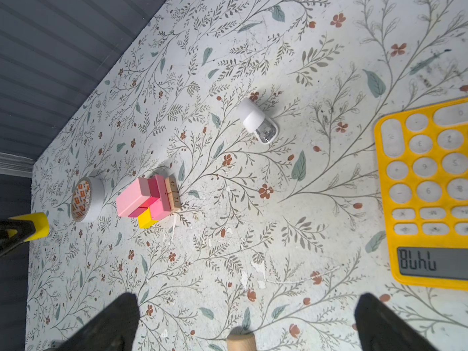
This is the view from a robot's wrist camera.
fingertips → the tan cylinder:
7.6 in
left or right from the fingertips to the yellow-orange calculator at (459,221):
right
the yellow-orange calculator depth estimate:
6.7 in
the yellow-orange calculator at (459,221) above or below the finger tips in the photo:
above
